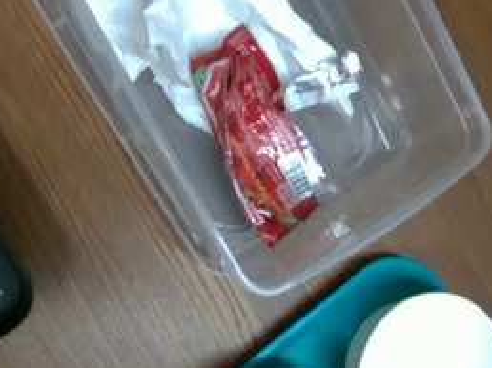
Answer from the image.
To grasp the red wrapper, what opening width is needed? Round it. Answer: 0.05 m.
The red wrapper length? Round it. Answer: 0.13 m.
